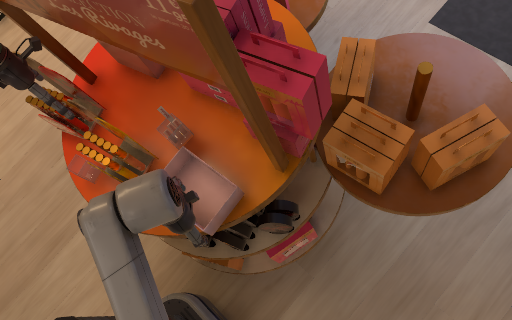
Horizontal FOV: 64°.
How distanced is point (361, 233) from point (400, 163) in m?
0.744

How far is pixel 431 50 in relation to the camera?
1426mm

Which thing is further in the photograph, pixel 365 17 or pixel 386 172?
pixel 365 17

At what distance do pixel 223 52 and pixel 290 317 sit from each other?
159.9cm

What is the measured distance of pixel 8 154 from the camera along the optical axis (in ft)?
8.550

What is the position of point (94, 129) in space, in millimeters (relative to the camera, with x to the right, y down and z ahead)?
(-501, -95, 1270)

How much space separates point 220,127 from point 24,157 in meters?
1.945

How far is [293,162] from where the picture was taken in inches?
42.72

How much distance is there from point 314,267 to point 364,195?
2.475ft

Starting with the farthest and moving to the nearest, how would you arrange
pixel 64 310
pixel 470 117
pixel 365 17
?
pixel 365 17, pixel 64 310, pixel 470 117

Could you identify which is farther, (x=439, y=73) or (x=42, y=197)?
(x=42, y=197)

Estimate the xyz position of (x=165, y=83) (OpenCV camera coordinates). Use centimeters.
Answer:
(-28.0, -23.7, 126.7)

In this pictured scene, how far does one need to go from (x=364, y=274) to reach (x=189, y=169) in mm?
1129

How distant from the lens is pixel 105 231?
554 mm

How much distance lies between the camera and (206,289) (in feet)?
6.666

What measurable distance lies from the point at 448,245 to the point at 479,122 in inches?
36.60

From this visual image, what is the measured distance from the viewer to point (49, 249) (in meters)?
2.309

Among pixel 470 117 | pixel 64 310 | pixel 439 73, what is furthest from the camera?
pixel 64 310

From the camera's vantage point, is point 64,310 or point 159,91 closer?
point 159,91

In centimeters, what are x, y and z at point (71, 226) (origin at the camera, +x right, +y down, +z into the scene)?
(-104.8, 37.8, 232.6)

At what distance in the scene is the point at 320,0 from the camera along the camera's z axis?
170.0cm

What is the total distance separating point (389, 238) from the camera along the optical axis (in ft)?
6.286

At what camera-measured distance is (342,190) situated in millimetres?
1784
